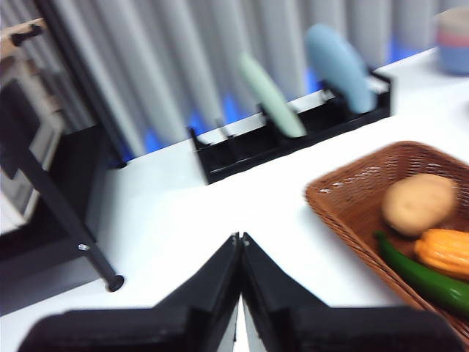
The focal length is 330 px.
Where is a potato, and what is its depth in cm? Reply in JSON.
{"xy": [418, 203], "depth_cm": 40.6}
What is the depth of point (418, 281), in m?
0.351
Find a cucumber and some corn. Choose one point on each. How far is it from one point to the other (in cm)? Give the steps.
Cucumber: pixel (421, 275), depth ≈ 35.0 cm
Corn: pixel (446, 251), depth ≈ 34.6 cm
Gap in the image plane ≈ 3.5 cm
Depth gap = 35.0 - 34.6 = 0.4 cm
Total distance = √(gap in the image plane² + depth gap²) = √(3.5² + 0.4²) = 3.5 cm
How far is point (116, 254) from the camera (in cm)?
55.7
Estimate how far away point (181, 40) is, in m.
0.753
